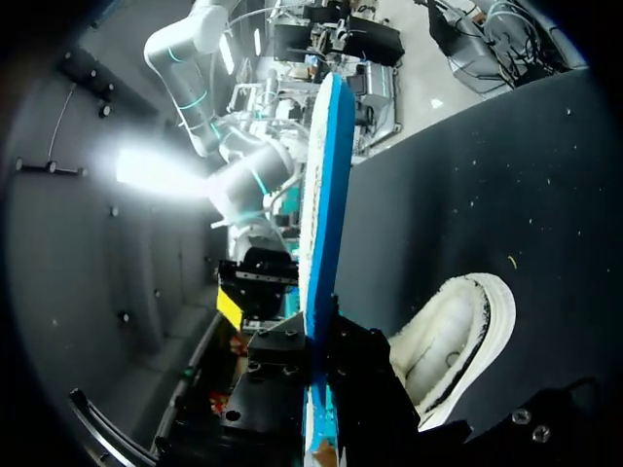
pixel column 418, row 260 depth estimate:
10.1 in.
direct distance pixel column 252, row 229–pixel column 418, row 260:
10.2 in.
additional distance pixel column 173, row 221 beyond pixel column 416, row 75:
81.6 in.
pixel column 173, row 221 / pixel column 192, row 313 distance:
81.5 in.
est. distance pixel column 213, row 344 to pixel column 453, row 247:
189.8 in.
